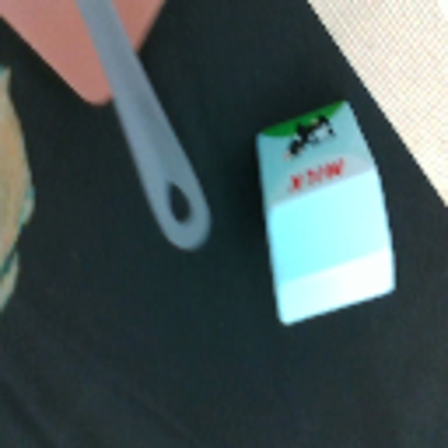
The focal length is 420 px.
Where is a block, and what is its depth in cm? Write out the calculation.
Pixel: (323, 218)
Edges: (269, 221), (383, 202)
Apparent size = sqrt((383 - 269)^2 + (221 - 202)^2) = 116 px
Physical size: about 5.1 cm
Depth = focal length * physical size / apparent size = 420 * 5.1 / 116 = 18.5 cm
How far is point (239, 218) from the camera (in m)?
0.23
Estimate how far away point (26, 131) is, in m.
0.21
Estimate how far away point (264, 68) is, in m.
0.20
